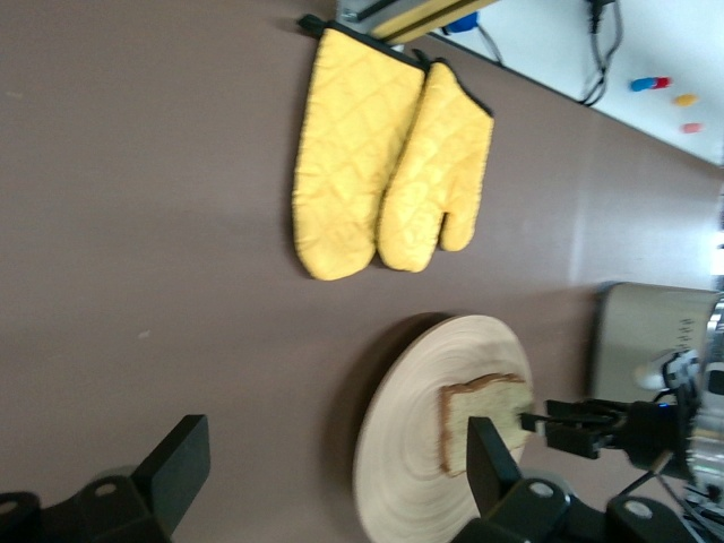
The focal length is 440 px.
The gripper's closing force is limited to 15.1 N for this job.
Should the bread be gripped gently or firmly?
Gently

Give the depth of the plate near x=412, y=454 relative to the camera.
53.3 cm

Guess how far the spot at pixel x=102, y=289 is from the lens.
32.1 cm

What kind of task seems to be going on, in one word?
Toasting

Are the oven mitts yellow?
Yes

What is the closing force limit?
15.1 N

